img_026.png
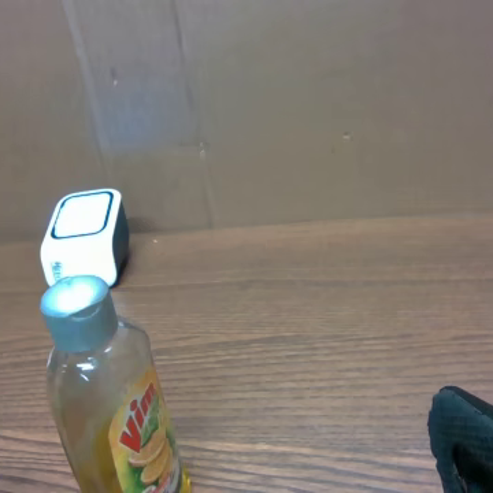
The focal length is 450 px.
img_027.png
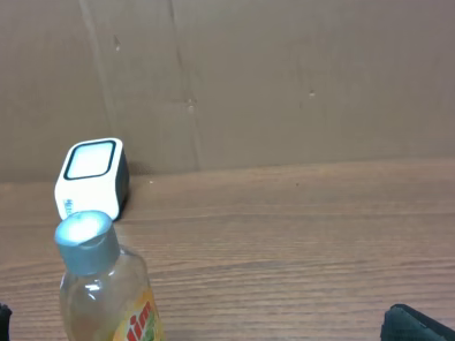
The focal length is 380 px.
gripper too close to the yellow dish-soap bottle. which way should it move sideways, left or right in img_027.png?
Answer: Right
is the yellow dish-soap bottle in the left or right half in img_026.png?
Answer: Left
